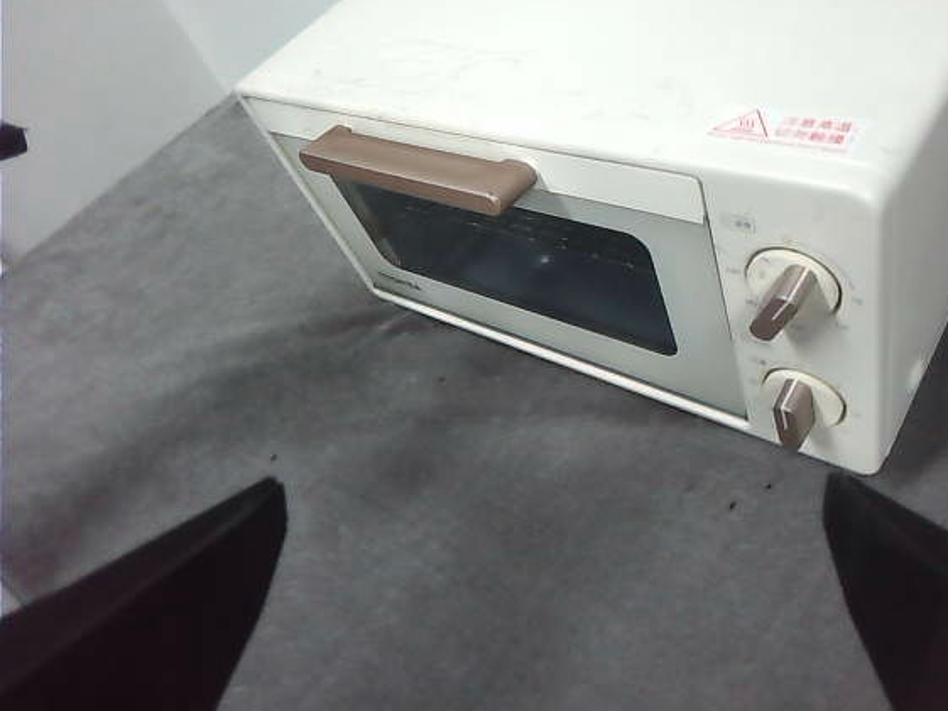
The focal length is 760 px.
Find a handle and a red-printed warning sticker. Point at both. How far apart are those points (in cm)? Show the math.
Handle: pixel (479, 184), depth: about 32.3 cm
Red-printed warning sticker: pixel (768, 125), depth: about 27.2 cm
Gap in the image plane: about 10.9 cm
Depth gap = 32.3 - 27.2 = 5.1 cm
Distance = sqrt(gap in the image plane^2 + depth gap^2) = sqrt(10.9^2 + 5.1^2) = 12.0 cm
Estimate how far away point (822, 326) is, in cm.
29.6
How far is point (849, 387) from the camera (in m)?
0.316
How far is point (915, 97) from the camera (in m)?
0.261
